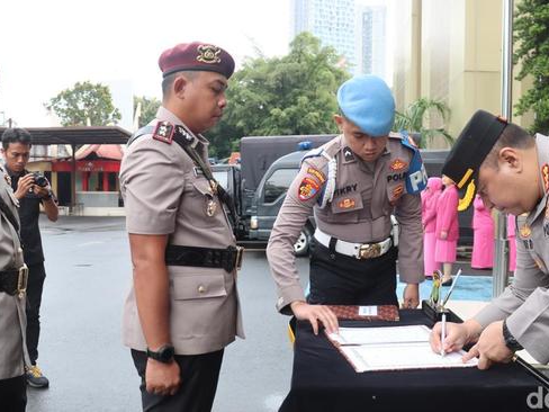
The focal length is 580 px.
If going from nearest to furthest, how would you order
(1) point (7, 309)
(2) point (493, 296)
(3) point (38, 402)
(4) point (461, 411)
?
(4) point (461, 411) → (1) point (7, 309) → (3) point (38, 402) → (2) point (493, 296)

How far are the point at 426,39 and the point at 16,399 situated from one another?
23.8 m

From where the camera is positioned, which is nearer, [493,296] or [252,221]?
[493,296]

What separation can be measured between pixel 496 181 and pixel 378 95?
79 cm

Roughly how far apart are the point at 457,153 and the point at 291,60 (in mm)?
29029

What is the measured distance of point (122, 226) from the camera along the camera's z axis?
827 inches

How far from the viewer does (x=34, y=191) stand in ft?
13.2

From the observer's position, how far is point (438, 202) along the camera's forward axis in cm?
795

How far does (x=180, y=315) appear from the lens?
185 centimetres

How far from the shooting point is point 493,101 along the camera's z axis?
16.0 meters

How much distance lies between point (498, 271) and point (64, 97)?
131ft

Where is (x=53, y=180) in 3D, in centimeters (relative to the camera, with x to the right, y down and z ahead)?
(-1122, -129, 2966)

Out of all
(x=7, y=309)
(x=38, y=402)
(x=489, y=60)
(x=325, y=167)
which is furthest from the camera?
(x=489, y=60)

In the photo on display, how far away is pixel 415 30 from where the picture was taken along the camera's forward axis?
27.3 m

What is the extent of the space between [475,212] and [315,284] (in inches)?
259

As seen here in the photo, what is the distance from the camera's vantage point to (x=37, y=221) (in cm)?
424

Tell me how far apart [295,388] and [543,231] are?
2.65ft

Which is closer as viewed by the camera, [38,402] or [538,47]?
[38,402]

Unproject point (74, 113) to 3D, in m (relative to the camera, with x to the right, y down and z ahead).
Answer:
(-14.13, -6.57, 41.31)

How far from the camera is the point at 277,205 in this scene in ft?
38.0

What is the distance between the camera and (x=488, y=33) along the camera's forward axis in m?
15.6

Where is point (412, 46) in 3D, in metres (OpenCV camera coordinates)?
(6.61, -7.63, 27.60)

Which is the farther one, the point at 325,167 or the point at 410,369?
the point at 325,167
